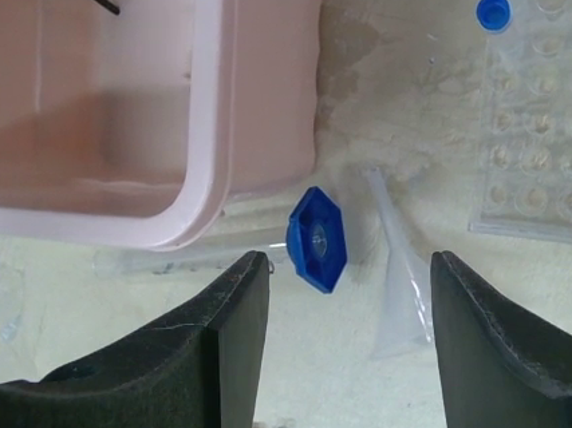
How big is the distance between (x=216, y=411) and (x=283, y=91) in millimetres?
206

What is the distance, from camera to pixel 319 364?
350mm

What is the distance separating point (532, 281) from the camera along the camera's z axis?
0.961 ft

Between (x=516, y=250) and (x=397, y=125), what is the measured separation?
0.311 ft

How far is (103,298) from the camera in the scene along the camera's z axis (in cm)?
42.0

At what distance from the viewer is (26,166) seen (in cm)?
36.9

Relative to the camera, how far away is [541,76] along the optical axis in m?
0.28

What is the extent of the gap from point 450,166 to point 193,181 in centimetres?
15.9

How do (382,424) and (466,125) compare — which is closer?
(466,125)

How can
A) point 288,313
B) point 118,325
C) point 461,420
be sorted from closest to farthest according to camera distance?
point 461,420 < point 288,313 < point 118,325

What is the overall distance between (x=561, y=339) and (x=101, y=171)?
0.36 metres

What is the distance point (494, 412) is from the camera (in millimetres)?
79

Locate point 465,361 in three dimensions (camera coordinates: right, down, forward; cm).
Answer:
(3.2, 2.6, 10.0)

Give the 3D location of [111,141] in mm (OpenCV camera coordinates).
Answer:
(-115, -49, 405)

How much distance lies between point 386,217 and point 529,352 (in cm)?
24.3

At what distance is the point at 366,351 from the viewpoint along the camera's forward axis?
0.34m

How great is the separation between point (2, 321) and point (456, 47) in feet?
1.26

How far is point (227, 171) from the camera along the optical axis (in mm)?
209

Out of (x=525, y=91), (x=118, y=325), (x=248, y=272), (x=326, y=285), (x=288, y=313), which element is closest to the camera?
(x=248, y=272)

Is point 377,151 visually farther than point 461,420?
Yes

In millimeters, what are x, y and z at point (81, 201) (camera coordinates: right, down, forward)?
(-93, -6, 280)

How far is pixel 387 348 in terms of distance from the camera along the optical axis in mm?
330
